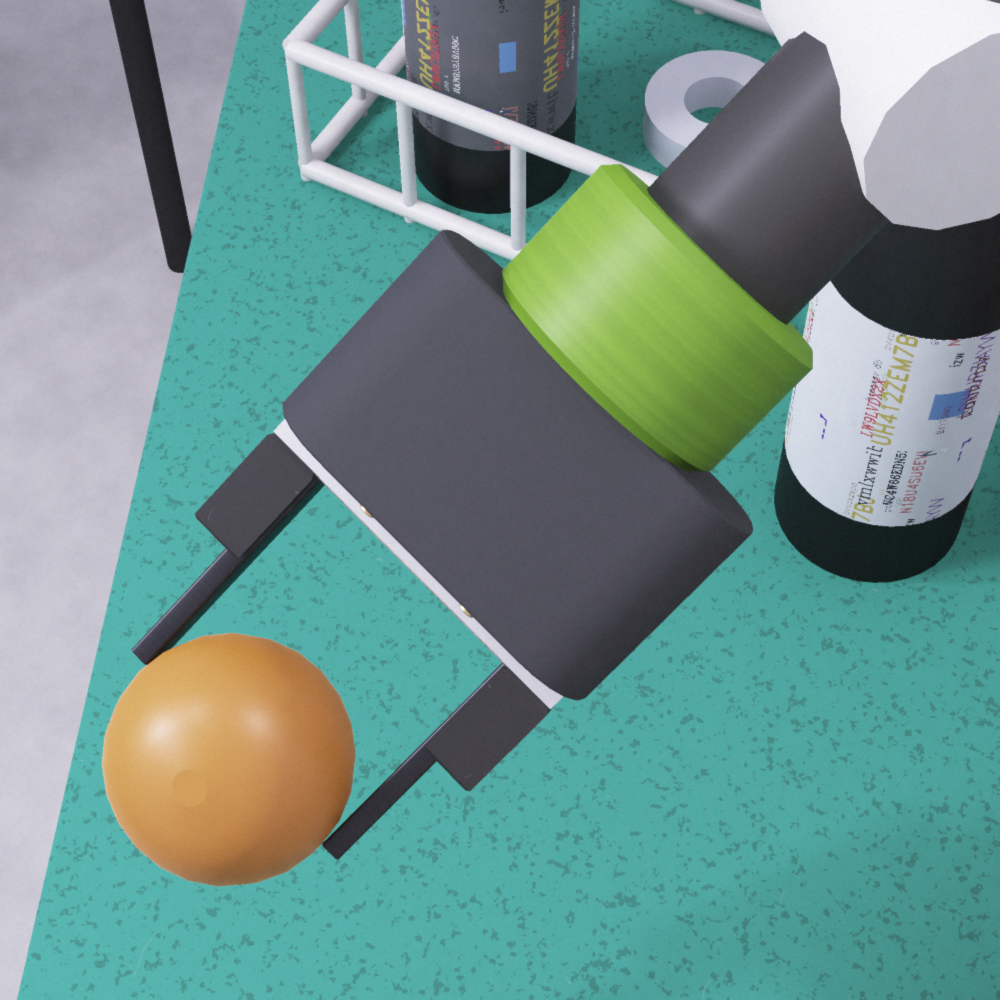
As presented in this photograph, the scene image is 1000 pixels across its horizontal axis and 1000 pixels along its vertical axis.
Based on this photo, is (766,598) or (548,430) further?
(766,598)

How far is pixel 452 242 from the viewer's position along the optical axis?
1.506 feet

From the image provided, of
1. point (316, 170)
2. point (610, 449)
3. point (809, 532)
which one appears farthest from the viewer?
point (316, 170)

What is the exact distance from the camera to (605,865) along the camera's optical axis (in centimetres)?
69.5

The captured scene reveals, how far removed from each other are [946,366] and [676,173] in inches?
9.24

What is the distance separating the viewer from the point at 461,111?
2.628ft

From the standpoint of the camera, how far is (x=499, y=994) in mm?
667

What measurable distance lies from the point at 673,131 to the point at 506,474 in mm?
465

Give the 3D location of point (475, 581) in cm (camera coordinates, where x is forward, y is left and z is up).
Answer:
(45.7, 0.6, -1.9)

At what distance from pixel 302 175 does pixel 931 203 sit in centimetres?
49.3

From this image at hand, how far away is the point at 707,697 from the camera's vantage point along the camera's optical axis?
0.734 meters

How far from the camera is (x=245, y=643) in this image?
48.2cm

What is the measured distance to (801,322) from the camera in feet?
2.756

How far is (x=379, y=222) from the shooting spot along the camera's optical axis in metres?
0.876

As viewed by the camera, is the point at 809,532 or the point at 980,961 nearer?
the point at 980,961

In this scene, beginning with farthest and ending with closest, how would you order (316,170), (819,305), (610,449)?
1. (316,170)
2. (819,305)
3. (610,449)

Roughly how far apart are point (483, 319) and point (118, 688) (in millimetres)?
341

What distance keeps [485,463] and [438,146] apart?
429mm

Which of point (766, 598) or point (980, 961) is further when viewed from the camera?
point (766, 598)

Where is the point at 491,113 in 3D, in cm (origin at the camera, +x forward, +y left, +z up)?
(80.0, 0.4, 16.1)

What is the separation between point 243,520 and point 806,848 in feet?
1.004

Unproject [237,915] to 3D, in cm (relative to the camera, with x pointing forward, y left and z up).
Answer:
(68.5, 9.3, -14.8)

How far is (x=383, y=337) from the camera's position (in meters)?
0.457
